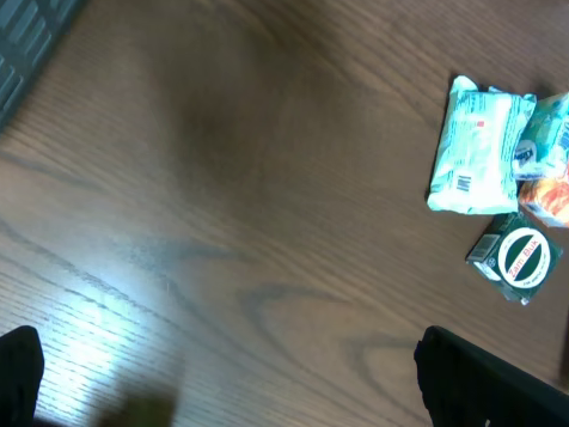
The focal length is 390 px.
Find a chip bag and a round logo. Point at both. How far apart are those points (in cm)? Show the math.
Chip bag: pixel (475, 189), depth ~ 34.4 cm
Round logo: pixel (525, 249), depth ~ 35.7 cm
Gap in the image plane ~ 7.8 cm
Depth gap = 35.7 - 34.4 = 1.3 cm
Straight-line distance = sqrt(gap in the image plane**2 + depth gap**2) = sqrt(7.8**2 + 1.3**2) = 7.9 cm
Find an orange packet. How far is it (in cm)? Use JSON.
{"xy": [554, 197], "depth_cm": 35.4}
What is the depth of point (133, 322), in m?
0.328
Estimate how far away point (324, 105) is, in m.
0.350
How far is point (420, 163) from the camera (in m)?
0.365
